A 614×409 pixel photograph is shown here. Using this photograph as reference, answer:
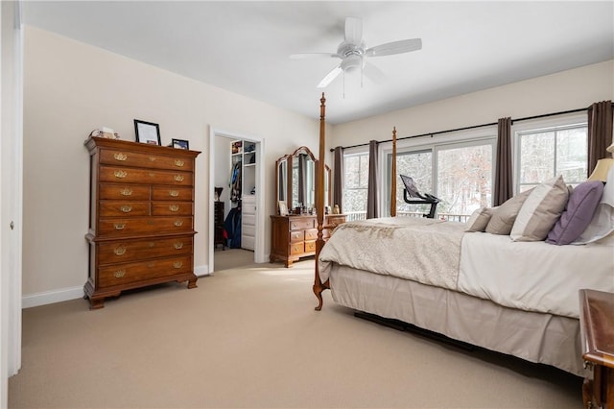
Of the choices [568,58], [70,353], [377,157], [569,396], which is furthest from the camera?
[377,157]

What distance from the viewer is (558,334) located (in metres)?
1.59

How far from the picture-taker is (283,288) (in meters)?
3.44

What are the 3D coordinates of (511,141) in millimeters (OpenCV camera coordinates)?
(2687, -824, 3861)

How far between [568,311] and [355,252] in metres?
1.35

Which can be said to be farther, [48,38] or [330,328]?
[48,38]

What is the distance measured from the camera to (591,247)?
5.04 feet

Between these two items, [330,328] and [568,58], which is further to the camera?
[568,58]

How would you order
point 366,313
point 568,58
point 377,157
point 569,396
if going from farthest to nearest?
point 377,157, point 568,58, point 366,313, point 569,396

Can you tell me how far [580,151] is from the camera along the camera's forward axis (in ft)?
11.5

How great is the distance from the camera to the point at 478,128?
418 centimetres

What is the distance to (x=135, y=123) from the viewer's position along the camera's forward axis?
11.0 ft

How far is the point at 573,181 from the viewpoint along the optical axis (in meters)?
3.54

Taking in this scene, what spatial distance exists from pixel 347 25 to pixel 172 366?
2.82m

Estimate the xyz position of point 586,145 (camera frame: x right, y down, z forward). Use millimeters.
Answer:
(3224, -680, 3393)

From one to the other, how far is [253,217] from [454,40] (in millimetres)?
4198

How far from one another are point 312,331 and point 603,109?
3.83 meters

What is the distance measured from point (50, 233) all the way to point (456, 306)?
3.62 metres

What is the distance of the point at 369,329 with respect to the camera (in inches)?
93.0

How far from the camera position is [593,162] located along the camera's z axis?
126 inches

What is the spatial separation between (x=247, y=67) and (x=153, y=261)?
8.00 feet

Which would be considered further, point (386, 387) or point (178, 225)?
point (178, 225)

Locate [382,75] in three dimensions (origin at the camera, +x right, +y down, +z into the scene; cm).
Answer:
(79, -136, 309)
